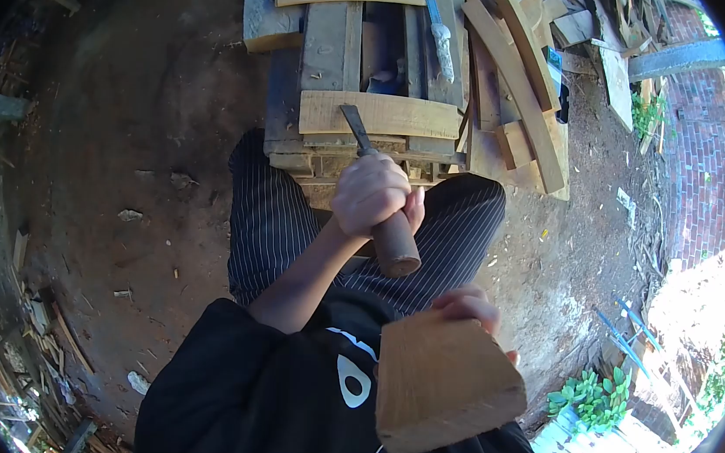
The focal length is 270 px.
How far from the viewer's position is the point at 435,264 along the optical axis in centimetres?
47.6

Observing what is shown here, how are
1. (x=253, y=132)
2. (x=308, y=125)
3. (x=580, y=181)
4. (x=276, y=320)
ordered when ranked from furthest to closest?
(x=580, y=181), (x=253, y=132), (x=308, y=125), (x=276, y=320)

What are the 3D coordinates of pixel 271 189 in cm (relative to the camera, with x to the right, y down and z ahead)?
(-16.6, -6.8, 46.7)

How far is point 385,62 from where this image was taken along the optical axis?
0.411 meters

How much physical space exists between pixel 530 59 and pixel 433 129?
283 millimetres

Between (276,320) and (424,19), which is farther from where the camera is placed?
(424,19)

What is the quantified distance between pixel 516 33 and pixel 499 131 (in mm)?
236

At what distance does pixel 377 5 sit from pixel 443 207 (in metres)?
0.439

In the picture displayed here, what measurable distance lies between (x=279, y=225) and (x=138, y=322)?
4.162 ft

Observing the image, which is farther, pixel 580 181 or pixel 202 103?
pixel 580 181

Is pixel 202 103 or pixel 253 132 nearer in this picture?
pixel 253 132

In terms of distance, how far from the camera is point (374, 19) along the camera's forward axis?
1.315ft

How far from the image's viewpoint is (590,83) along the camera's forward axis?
1.229 m

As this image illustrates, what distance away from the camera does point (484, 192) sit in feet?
1.672

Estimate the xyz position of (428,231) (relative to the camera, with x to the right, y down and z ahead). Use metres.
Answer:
(0.126, 0.010, 0.500)

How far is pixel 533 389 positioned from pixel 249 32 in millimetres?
2636

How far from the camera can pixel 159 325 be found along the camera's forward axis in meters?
0.986

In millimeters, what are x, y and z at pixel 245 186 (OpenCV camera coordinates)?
(-216, -75, 459)

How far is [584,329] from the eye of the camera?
153.8 cm

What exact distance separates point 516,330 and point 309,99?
64.43 inches

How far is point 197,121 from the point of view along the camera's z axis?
0.910 metres

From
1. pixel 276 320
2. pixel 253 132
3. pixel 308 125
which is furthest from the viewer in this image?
pixel 253 132

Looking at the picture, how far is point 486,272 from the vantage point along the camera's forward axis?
3.989ft
